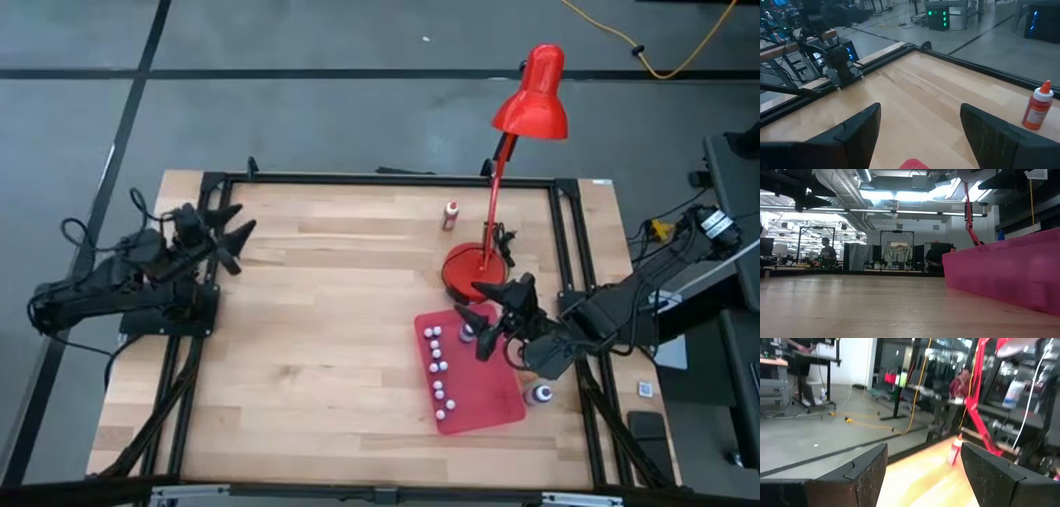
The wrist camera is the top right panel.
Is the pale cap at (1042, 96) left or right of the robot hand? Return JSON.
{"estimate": "right"}
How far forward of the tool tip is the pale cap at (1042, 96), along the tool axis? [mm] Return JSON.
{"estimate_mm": 163}
